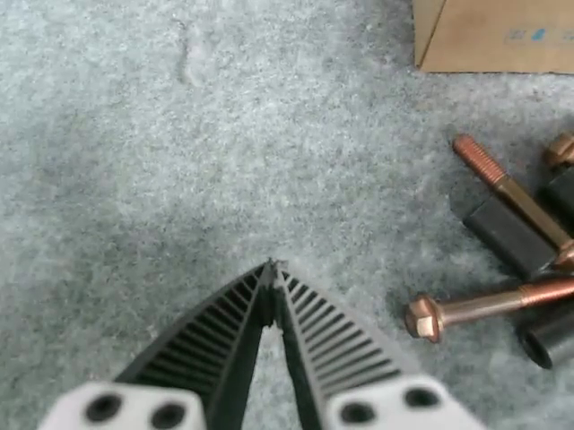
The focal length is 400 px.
Pick the farther one: the spot at pixel (483, 237) or the spot at pixel (394, 96).
Answer:
the spot at pixel (394, 96)
Say how much deeper the spot at pixel (133, 154) sits than the spot at pixel (508, 14). Roughly is fine.
Answer:
roughly 0.04 m
The spot at pixel (363, 245) and the spot at pixel (252, 73): which of them is farther from the lens?
Answer:
the spot at pixel (252, 73)
Check: the spot at pixel (393, 119) nearer than 0.09 m to camera? (yes/no)
Answer:
no
Compute the norm of the vector from the spot at pixel (363, 245) to the spot at pixel (394, 96). Roughly is fine.
Answer:
roughly 0.08 m
Please estimate how far the spot at pixel (508, 14) lies from the spot at pixel (252, 73). Roughly is fine.
Answer:
roughly 0.12 m
